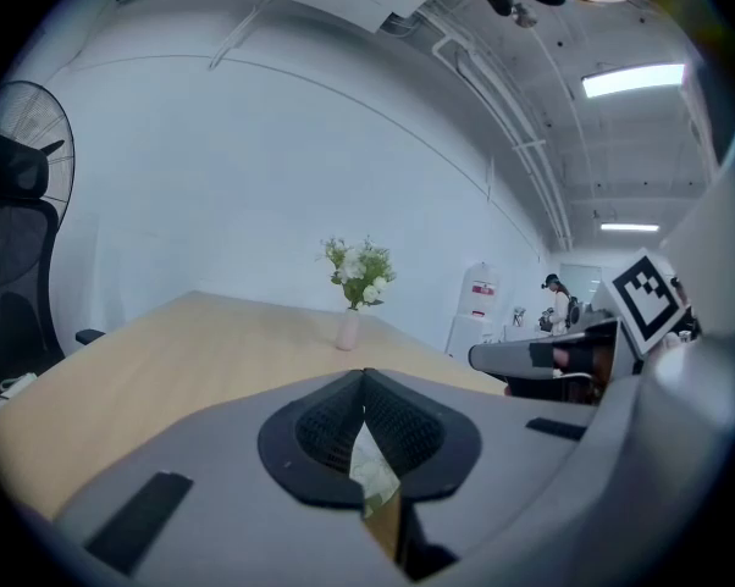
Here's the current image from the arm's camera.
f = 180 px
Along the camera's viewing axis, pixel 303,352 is 45 cm out.
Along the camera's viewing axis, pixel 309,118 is 76 cm out.
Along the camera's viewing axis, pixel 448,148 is 128 cm out.
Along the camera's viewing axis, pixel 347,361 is 46 cm out.
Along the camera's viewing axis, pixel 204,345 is 32 cm out.
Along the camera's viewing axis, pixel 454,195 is 137 cm out.
